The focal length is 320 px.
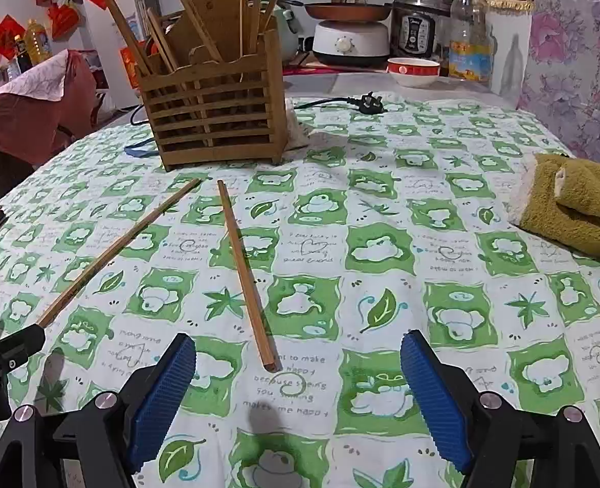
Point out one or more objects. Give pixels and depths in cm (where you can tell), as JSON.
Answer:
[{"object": "yellow-green plush cloth", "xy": [585, 207]}, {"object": "bowl", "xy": [414, 71], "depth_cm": 56.3}]

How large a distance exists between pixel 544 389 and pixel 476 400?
0.094 meters

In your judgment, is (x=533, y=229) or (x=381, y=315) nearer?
(x=381, y=315)

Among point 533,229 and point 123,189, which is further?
point 123,189

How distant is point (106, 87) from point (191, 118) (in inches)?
109.42

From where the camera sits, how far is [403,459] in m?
0.103

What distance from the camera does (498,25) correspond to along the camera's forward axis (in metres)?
0.590

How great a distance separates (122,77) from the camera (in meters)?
2.085

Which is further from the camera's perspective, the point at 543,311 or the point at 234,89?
the point at 234,89

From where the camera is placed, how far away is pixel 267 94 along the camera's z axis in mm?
276

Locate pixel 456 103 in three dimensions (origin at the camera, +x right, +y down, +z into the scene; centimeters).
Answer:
(27.1, -24.6, 46.3)

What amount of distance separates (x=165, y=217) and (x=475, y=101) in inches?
21.74

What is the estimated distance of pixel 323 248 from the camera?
0.209 meters

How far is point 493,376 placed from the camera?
12.6cm

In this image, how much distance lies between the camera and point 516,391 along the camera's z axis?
0.379 feet

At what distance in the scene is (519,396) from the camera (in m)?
0.113

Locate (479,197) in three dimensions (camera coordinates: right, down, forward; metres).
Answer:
(0.156, -0.041, 0.242)

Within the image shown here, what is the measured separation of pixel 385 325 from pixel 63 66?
210.7 cm
